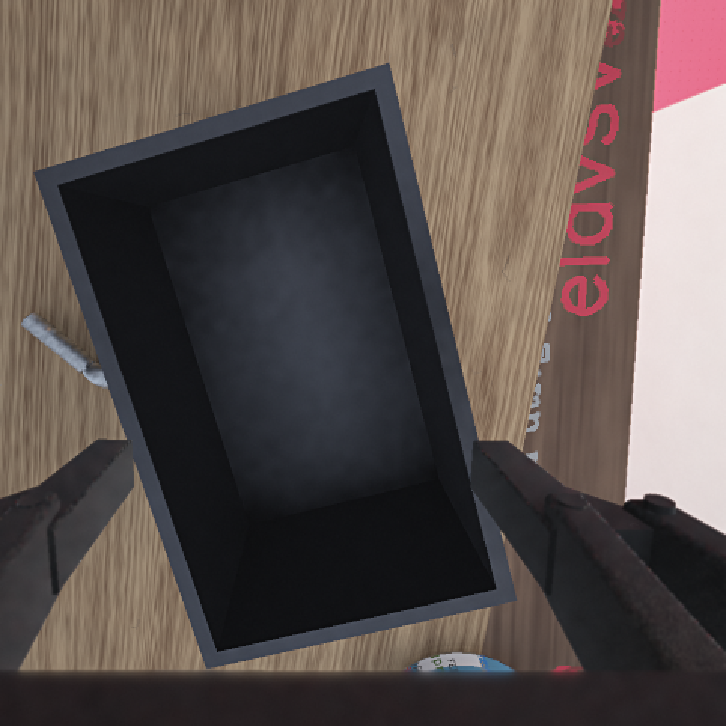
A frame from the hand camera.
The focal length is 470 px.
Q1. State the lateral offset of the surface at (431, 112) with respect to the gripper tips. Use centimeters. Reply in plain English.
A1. Measured sideways from the fingers, the position of the surface at (431, 112) is 5.5 cm to the right.

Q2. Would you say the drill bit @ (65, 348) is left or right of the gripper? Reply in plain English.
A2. To center on the drill bit @ (65, 348), the arm must translate left.

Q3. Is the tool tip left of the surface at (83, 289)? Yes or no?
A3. No

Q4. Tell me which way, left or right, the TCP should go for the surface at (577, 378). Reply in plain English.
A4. The lateral correction needed for the surface at (577, 378) is to the right.

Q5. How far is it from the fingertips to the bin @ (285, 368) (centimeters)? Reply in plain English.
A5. Right now, the bin @ (285, 368) is 10.2 cm from the gripper tips.

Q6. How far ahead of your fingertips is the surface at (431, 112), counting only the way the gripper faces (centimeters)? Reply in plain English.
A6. Looking down the gripper's axis, the fingertips are behind the surface at (431, 112) by 10.3 cm.

